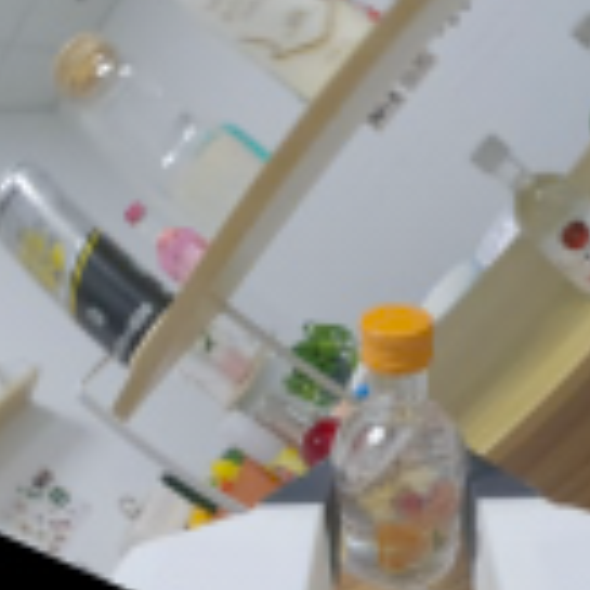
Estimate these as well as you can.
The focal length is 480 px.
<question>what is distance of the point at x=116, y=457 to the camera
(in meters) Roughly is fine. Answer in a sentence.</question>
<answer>The distance from the camera to the point at x=116, y=457 is 1.09 m.</answer>
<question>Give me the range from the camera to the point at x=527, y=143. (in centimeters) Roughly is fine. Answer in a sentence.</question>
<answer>From the lens, the point at x=527, y=143 is about 178 cm away.</answer>
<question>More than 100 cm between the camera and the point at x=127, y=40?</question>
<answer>Yep.</answer>
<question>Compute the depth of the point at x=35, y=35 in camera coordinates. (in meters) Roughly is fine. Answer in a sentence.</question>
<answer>Seen from the camera, the point at x=35, y=35 lies at a depth of 1.63 m.</answer>
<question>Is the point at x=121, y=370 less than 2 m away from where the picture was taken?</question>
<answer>Yep.</answer>
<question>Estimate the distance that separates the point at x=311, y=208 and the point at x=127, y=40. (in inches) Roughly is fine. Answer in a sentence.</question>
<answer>The actual distance between the point at x=311, y=208 and the point at x=127, y=40 is close to 50 in.</answer>
